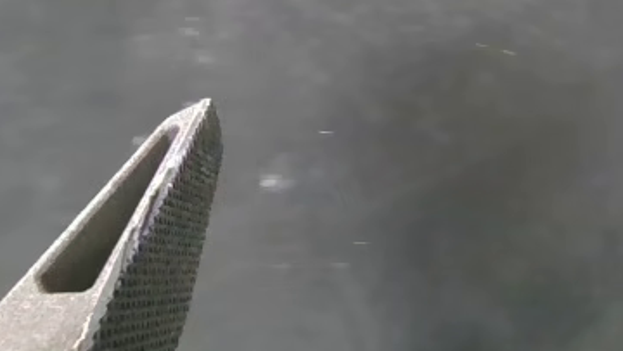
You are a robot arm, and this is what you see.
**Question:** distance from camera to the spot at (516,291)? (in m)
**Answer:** 0.331

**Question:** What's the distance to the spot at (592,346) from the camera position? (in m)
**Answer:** 0.316

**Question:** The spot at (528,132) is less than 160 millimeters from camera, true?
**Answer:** No.

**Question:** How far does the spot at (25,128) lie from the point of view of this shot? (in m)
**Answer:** 0.424

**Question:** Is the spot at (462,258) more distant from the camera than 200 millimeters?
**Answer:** Yes.

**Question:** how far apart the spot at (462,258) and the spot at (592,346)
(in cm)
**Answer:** 8.9

